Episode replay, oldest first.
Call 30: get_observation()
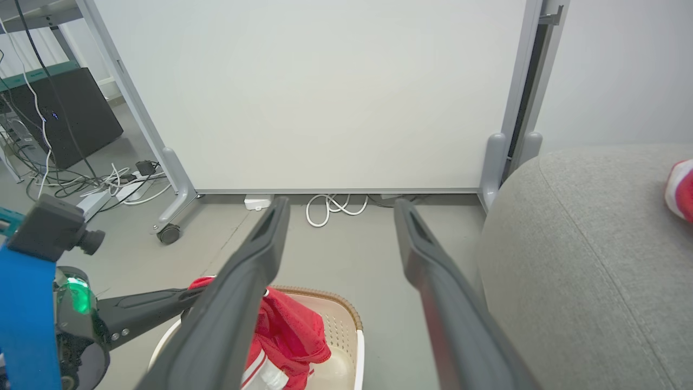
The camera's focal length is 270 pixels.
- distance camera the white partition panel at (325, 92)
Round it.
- 26 inches.
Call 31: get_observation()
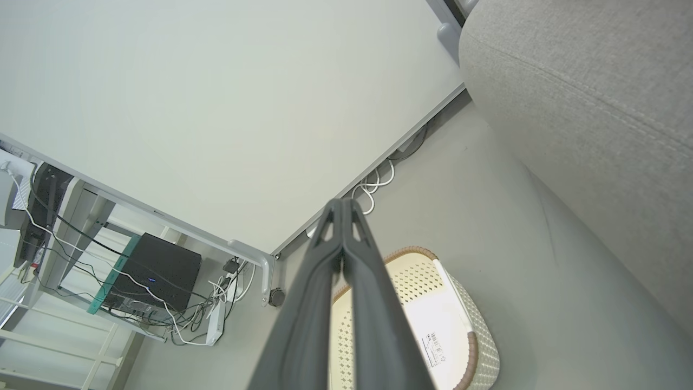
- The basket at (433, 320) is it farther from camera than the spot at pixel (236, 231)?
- Nope.
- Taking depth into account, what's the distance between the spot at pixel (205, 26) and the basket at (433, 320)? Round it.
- 31 inches.
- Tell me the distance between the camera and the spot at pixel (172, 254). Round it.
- 81 inches.
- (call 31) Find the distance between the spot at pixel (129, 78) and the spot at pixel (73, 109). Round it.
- 7 inches.
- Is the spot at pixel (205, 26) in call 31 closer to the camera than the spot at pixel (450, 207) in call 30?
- Yep.
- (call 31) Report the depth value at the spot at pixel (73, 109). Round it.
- 25 inches.
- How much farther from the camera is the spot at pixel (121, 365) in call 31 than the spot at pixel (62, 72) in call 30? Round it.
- 25 inches.
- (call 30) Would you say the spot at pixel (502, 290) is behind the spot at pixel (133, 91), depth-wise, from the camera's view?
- Nope.
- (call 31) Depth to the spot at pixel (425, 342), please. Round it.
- 20 inches.
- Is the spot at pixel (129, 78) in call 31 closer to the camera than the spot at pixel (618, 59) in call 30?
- Nope.
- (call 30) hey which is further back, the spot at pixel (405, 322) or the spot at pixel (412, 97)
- The spot at pixel (412, 97).
